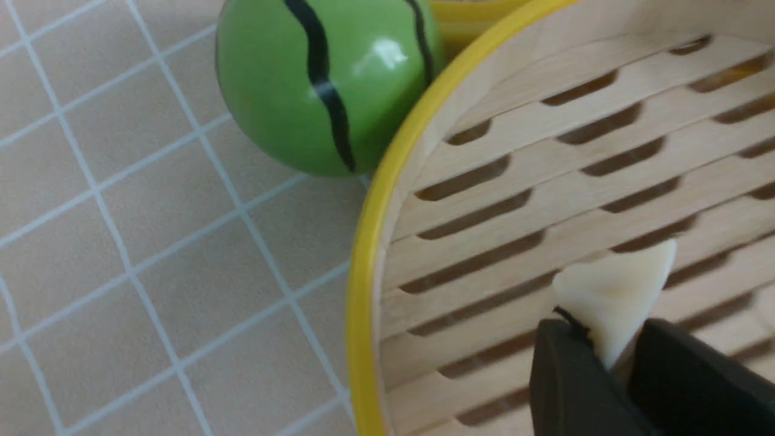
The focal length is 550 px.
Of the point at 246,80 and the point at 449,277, the point at 449,277 is lower.
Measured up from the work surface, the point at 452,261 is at 1.5in.
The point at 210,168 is 0.0in above the work surface.
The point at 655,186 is 1.5in above the work surface.
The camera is 8.1in above the work surface.
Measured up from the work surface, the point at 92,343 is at 0.0in.
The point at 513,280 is 1.6in above the work surface.
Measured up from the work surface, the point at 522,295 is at 1.6in.
